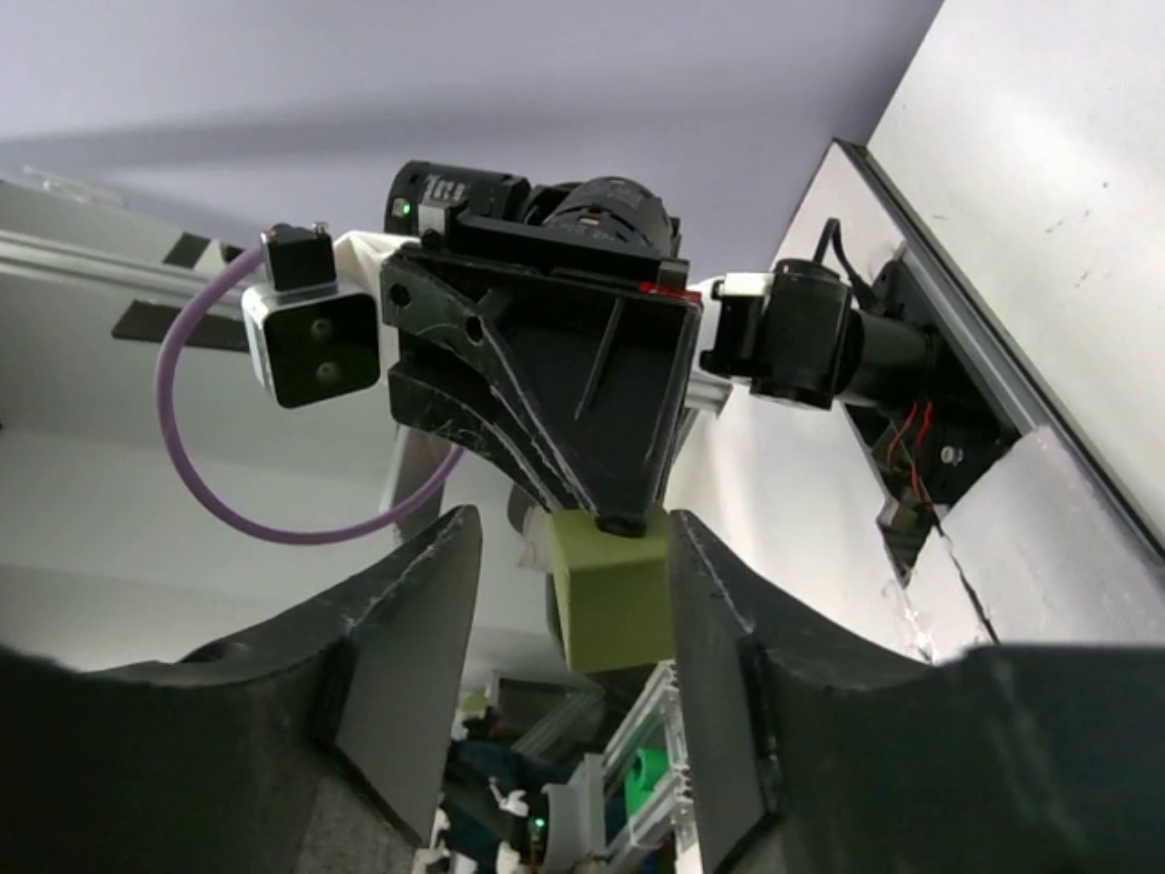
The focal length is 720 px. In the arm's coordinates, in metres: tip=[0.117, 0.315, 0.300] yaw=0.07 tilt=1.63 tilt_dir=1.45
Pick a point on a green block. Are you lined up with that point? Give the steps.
Green block: at (608, 578)
Spot straight below the gripper: (637, 537)
Error right in the image ≈ -0.008 m
Error up in the image ≈ -0.005 m
Image right, in the arm's axes = (cos(yaw), sin(yaw)) = (cos(0.07), sin(0.07)) = (0.998, 0.070)
Image up, in the arm's axes = (-sin(yaw), cos(yaw)) = (-0.070, 0.998)
Move = error right × image right + error up × image up = -0.008 × (0.998, 0.070) + (-0.005) × (-0.070, 0.998) = (-0.008, -0.006) m
Goal = tip + move = (0.117, 0.315) + (-0.008, -0.006) = (0.109, 0.309) m
Length of the move = √((-0.008)² + (-0.006)²) = 0.010 m
Lined up (within 0.02 m)? 0.010 < 0.02, so yes
